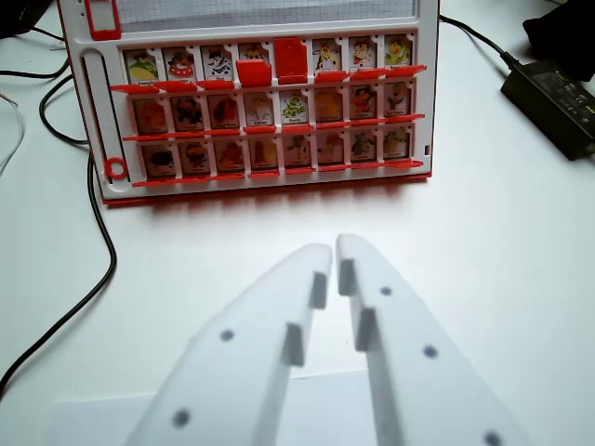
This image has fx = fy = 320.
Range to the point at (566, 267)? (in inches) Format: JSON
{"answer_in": 10.6}
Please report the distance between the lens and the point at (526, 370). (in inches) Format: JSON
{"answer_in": 8.9}
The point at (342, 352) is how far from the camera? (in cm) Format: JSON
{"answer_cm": 23.3}
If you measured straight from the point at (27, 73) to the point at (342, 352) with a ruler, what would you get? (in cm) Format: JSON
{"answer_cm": 48.1}
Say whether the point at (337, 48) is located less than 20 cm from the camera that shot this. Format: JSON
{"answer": false}
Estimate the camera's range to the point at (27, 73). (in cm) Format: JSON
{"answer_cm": 38.9}
